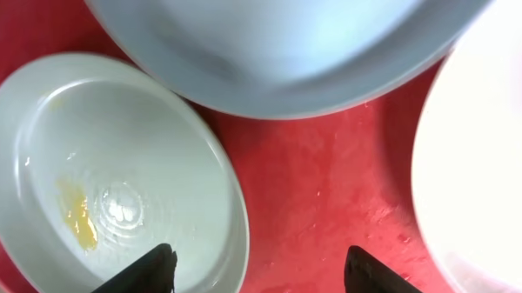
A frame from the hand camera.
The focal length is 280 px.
In the left-right direction, how far is the white plate at x=95, y=138 from the fingers? Report lengths in cm. Return JSON. Use signs: + is right. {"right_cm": -10.4}
How far ahead, along the approach direction, is the white plate at x=95, y=138 from the gripper fingers? Report lengths in cm. Return JSON. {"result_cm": 9.5}
